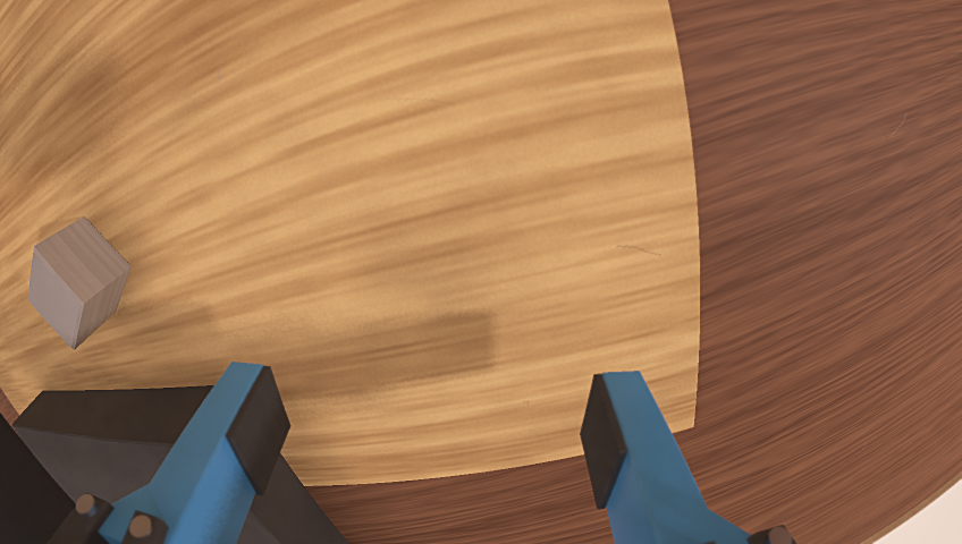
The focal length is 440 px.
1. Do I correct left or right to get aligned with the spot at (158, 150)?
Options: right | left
left
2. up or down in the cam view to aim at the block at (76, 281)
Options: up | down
up
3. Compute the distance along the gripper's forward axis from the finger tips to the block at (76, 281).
0.014 metres
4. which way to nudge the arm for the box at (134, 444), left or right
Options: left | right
left
